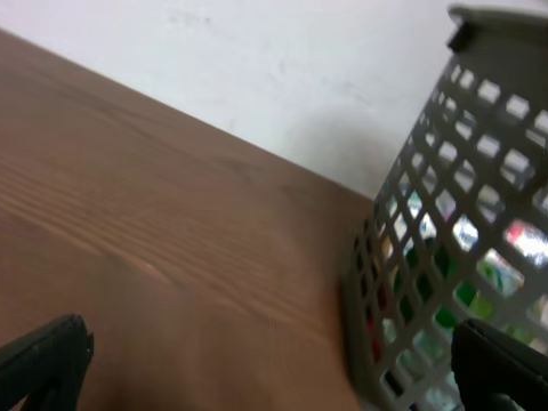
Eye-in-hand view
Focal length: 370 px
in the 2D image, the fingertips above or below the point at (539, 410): above
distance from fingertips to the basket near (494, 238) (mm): 156
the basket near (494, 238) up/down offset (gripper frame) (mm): down 28
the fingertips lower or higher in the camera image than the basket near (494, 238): lower
